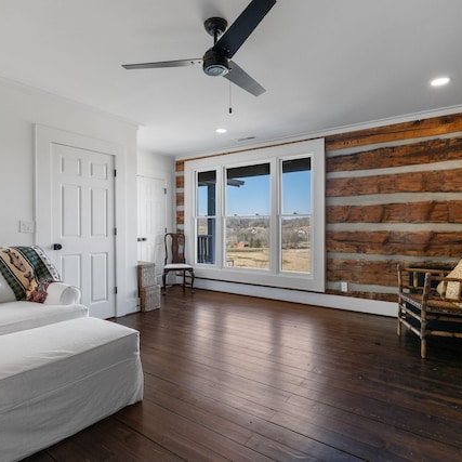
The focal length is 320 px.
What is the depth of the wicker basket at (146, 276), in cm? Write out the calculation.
Edge pixels: (147, 261), (147, 287)
Actual size ≈ 34.7 cm
Size in pixels = 287 − 261 = 26 px
Depth = focal length × actual size / size in pixels = 320 × 34.7 / 26 = 427.1 cm
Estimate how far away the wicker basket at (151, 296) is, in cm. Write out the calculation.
Edge pixels: (150, 286), (150, 311)
Actual size ≈ 34.5 cm
Size in pixels = 311 − 286 = 25 px
Depth = focal length × actual size / size in pixels = 320 × 34.5 / 25 = 441.6 cm
